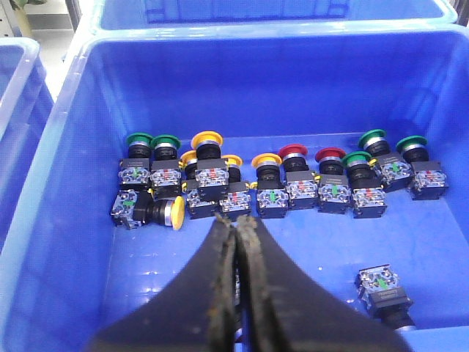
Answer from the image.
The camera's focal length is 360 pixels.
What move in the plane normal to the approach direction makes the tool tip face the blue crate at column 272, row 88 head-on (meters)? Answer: right by 0.05 / up by 0.00
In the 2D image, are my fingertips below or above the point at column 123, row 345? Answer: above
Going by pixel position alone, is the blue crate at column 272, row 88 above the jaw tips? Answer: yes
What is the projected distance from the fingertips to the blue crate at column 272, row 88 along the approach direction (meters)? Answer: 0.34
